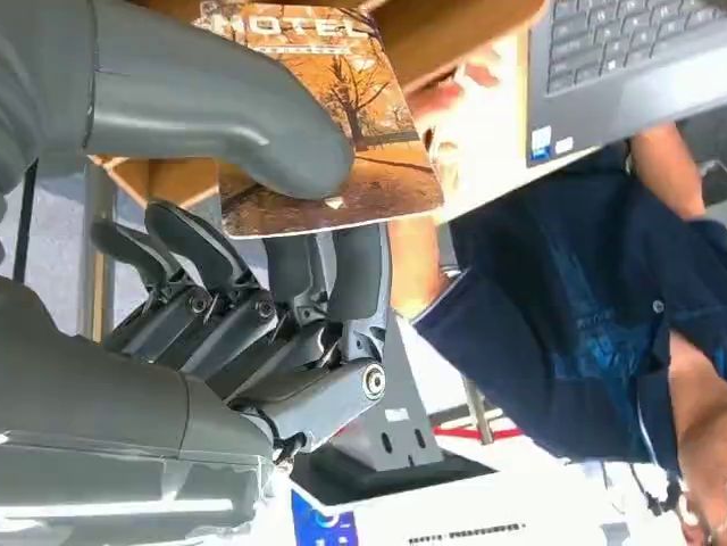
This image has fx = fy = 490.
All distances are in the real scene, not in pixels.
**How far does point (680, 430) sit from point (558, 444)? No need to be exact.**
~13 cm

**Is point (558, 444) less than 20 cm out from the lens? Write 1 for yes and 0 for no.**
0

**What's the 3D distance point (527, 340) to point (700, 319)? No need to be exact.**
~22 cm

